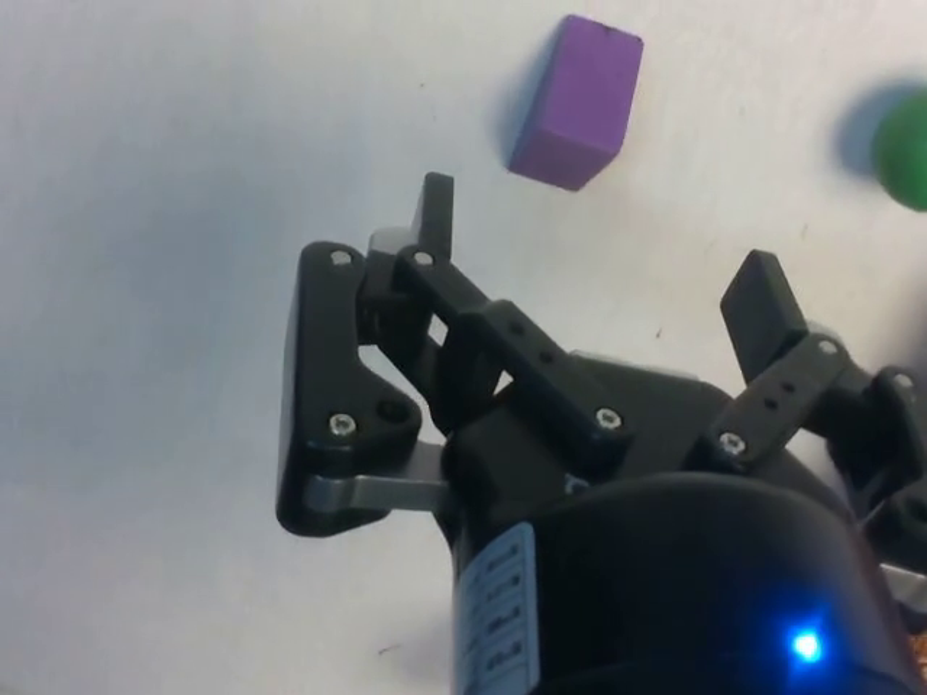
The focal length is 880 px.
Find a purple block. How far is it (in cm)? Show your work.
Position in the image: (581, 112)
Endpoints: (539, 90), (625, 123)
Size in pixels = sqrt((625 - 539)^2 + (123 - 90)^2) = 92 px
Real size ≈ 3.1 cm
Distance from the camera = focal length * real size / size in pixels = 880 * 3.1 / 92 = 29.7 cm
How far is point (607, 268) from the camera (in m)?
0.36
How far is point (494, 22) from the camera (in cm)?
29.9
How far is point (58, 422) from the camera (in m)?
0.40
